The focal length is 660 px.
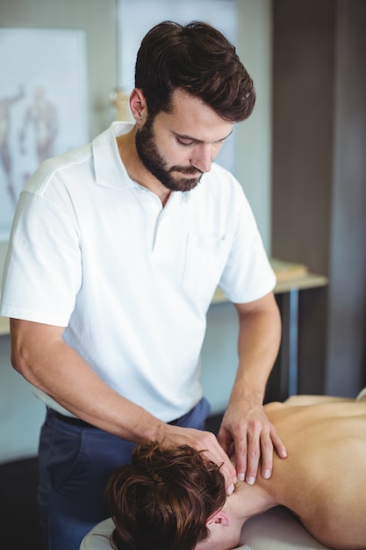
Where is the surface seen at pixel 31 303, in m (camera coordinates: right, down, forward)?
(-0.32, 0.06, 1.39)

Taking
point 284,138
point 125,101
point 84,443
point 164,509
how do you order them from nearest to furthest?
point 164,509
point 84,443
point 125,101
point 284,138

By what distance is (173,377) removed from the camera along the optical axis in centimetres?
171

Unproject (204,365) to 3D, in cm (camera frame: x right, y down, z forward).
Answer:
(12, 50, 368)

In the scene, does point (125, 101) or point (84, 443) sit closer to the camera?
point (84, 443)

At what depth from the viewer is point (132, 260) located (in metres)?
1.58

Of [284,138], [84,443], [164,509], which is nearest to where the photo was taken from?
[164,509]

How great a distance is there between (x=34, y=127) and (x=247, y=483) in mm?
1960

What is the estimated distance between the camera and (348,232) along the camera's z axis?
337 cm

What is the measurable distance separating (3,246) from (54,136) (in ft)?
1.79

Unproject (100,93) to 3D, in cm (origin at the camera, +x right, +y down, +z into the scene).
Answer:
(-38, -84, 307)

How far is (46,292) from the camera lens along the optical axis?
1.41 metres

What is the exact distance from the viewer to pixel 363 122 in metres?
3.27

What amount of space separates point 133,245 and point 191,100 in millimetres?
388

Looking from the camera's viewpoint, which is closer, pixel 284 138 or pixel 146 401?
pixel 146 401

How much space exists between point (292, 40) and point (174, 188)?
217 centimetres

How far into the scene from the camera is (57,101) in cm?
296

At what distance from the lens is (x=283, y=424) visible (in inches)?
66.0

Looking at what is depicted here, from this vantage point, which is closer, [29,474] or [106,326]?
[106,326]

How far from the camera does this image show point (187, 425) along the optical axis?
1.78 meters

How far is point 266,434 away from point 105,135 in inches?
31.7

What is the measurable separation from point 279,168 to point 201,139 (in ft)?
7.37

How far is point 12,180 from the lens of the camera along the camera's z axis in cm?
294
